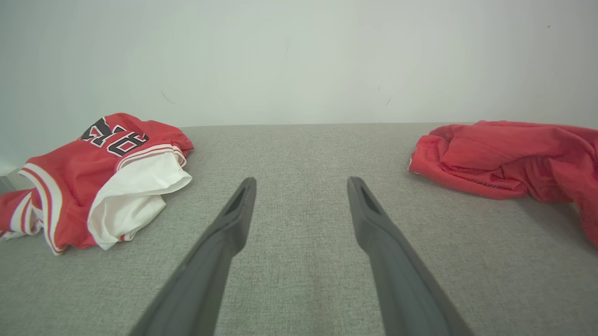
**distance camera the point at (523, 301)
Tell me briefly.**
Approximately 16.6 cm.

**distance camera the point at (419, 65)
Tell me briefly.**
Approximately 55.6 cm.

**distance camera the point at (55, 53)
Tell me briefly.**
Approximately 50.9 cm.

